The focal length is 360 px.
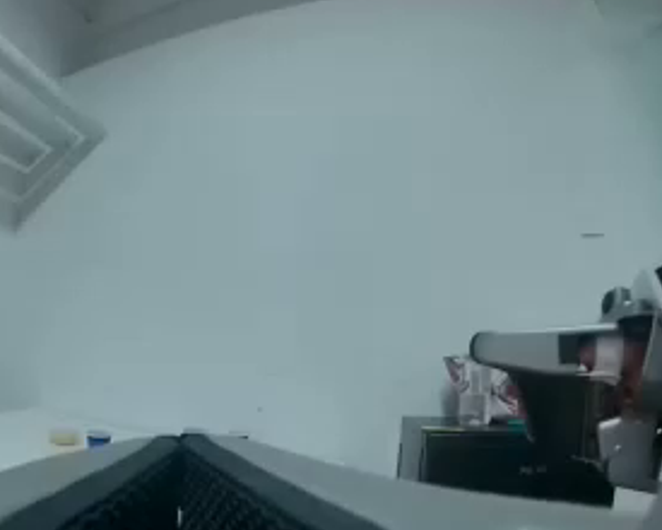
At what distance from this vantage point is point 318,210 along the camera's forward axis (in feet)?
4.11

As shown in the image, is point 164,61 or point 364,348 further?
point 164,61

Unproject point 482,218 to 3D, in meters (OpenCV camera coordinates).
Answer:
(0.485, -0.144, 1.217)

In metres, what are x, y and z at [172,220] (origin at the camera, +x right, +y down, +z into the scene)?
(-0.588, -0.174, 1.280)

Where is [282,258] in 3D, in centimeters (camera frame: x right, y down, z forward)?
(-15.6, -2.0, 122.2)

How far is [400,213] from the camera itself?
123.4 centimetres

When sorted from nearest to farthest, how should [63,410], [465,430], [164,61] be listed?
[465,430] → [63,410] → [164,61]

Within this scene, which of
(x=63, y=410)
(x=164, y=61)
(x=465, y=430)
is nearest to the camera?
(x=465, y=430)

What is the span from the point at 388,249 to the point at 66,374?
1313 millimetres

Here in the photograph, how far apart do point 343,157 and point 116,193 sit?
3.061 ft

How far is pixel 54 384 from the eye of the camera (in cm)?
114.6

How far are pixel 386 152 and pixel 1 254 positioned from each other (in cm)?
176.0

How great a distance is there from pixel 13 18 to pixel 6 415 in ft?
6.43

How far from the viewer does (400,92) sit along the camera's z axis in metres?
1.34

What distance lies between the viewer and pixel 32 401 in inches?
44.44

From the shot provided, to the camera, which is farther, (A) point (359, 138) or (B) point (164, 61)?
(B) point (164, 61)

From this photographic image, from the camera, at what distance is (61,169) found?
54.59 inches

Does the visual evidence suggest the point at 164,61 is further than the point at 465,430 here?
Yes

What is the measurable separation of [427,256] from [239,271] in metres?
0.61

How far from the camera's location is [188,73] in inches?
56.76

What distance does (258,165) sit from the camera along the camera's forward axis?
1.30 metres

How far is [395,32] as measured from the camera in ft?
4.61

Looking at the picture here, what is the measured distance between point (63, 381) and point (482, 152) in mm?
1784
